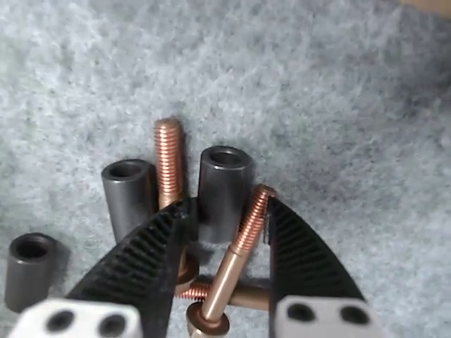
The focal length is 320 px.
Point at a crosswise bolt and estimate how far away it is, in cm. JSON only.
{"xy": [211, 290], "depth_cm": 13.6}
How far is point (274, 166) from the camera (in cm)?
12.2
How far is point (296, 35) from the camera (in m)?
0.100
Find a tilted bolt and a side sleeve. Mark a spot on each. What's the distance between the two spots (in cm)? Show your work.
Tilted bolt: at (243, 236), depth ~ 12.6 cm
Side sleeve: at (129, 193), depth ~ 11.2 cm
Gap in the image plane ~ 4.5 cm
Depth gap = 12.6 - 11.2 = 1.4 cm
Straight-line distance = sqrt(gap in the image plane**2 + depth gap**2) = sqrt(4.5**2 + 1.4**2) = 4.7 cm
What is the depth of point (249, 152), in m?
0.119
